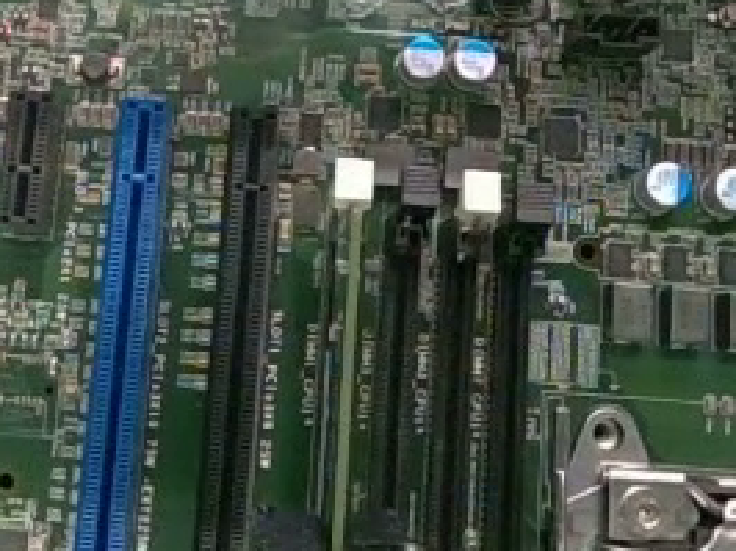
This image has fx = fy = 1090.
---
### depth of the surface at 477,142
206 millimeters.

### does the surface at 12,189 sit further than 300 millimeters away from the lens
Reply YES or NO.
NO

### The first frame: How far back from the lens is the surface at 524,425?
Its depth is about 202 millimeters.

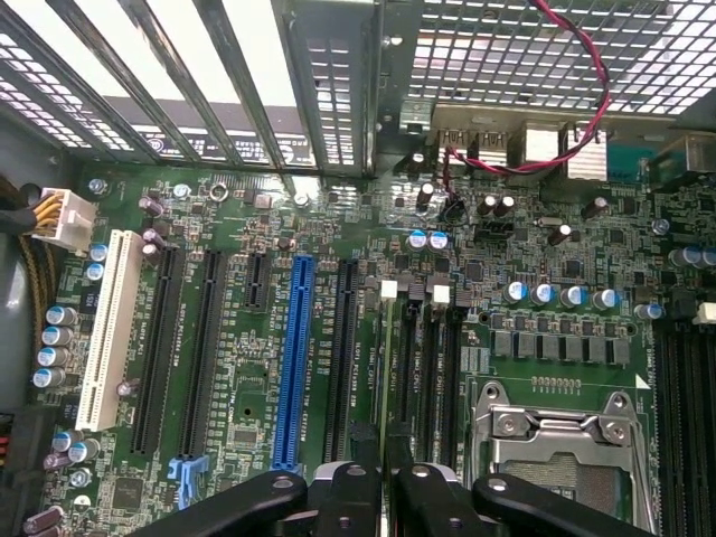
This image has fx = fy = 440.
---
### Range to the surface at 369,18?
Maybe 112 millimeters.

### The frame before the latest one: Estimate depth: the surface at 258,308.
I'd say 199 millimeters.

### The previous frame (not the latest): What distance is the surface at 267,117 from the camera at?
Depth: 200 millimeters.

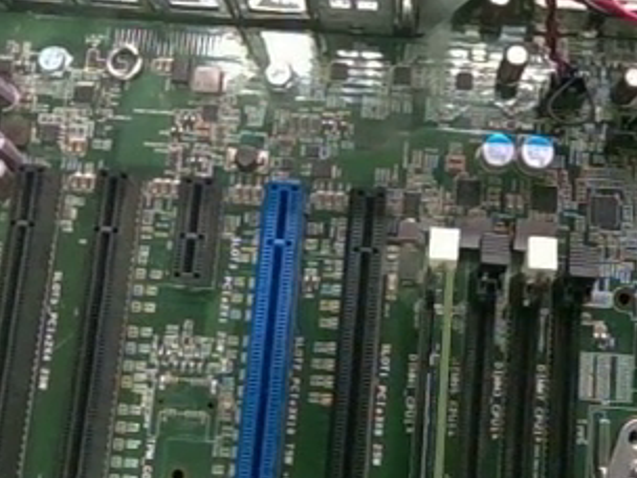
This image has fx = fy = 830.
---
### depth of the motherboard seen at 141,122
Close to 212 millimeters.

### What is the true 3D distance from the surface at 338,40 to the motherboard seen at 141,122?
approx 54 millimeters

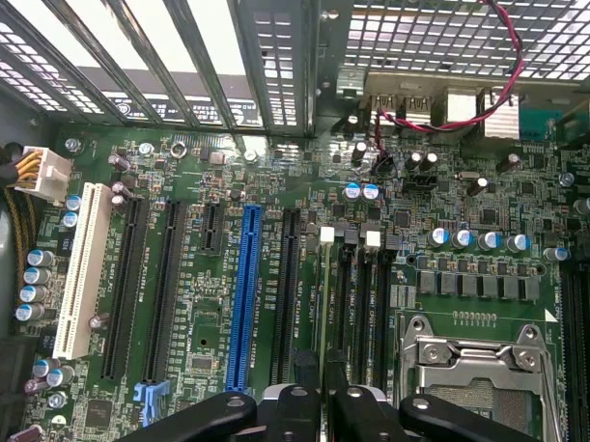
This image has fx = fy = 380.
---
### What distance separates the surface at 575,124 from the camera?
195 millimeters, roughly.

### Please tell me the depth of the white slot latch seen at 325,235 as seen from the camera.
Looks like 180 millimeters.

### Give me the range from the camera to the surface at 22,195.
That's 193 millimeters.

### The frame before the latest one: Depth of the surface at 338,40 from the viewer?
211 millimeters or so.

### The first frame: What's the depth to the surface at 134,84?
Approximately 202 millimeters.

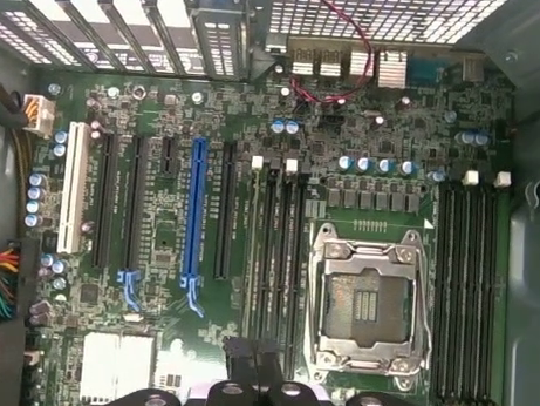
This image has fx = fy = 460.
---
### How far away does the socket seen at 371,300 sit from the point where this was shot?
308 millimeters from the camera.

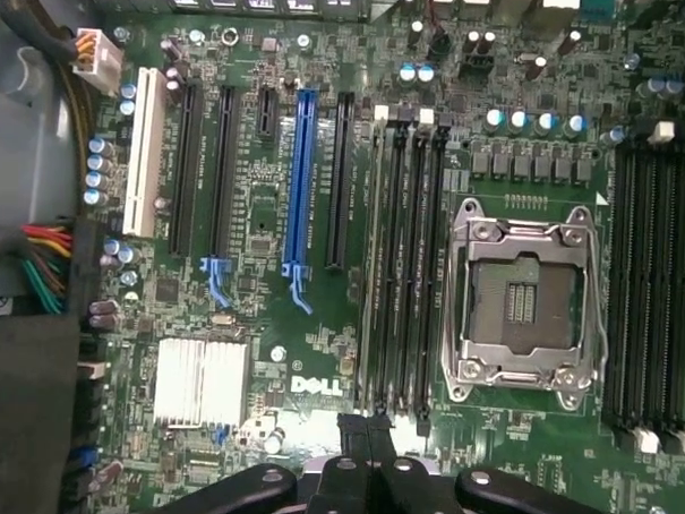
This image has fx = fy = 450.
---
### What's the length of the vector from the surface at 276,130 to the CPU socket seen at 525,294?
Best guess: 153 millimeters.

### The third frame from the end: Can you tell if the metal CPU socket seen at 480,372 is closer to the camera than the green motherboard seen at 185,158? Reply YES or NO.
YES

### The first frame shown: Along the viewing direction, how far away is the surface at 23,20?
Roughly 201 millimeters.

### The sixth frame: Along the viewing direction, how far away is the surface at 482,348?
The surface at 482,348 sits about 221 millimeters away.

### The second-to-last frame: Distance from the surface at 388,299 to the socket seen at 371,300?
Around 11 millimeters.

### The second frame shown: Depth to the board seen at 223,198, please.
212 millimeters, roughly.

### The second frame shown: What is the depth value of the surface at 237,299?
Its depth is about 202 millimeters.

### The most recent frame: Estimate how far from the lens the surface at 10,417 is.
It's about 170 millimeters away.

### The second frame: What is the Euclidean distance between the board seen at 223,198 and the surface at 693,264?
It comes to 222 millimeters.

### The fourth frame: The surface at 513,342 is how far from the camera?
I'd say 186 millimeters.

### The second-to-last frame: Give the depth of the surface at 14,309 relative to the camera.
Somewhere near 276 millimeters.

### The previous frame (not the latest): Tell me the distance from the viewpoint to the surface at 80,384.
Depth: 298 millimeters.

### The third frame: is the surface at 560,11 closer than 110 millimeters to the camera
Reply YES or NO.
NO

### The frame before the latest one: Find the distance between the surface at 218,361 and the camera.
Somewhere near 304 millimeters.

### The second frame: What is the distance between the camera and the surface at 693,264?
I'd estimate 200 millimeters.

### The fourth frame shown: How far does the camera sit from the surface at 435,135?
Somewhere near 200 millimeters.

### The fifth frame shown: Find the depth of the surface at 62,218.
287 millimeters.

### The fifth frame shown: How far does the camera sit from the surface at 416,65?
Depth: 304 millimeters.

